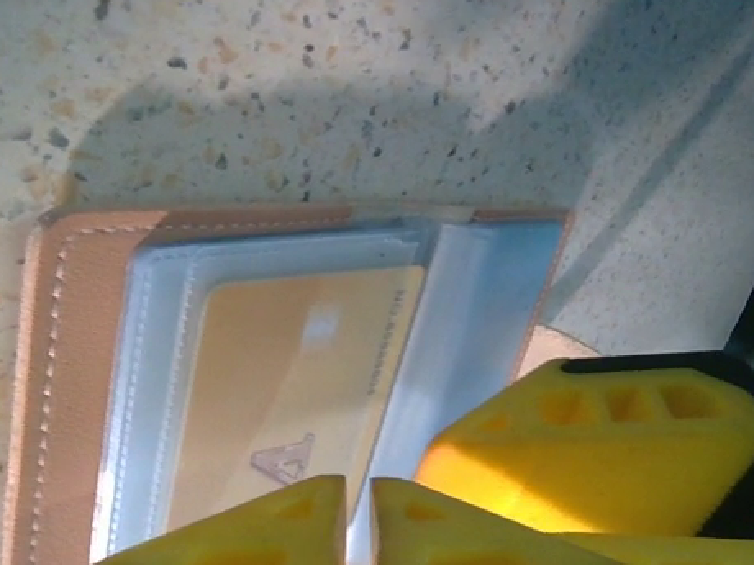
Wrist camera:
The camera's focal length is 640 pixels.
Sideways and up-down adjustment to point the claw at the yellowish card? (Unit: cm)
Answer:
left: 1.1, up: 0.7
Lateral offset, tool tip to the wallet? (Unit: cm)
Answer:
left: 2.3
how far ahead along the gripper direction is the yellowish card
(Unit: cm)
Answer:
3.1
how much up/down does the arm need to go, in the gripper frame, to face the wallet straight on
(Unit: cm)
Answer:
up: 1.4
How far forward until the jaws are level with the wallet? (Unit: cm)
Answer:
1.9
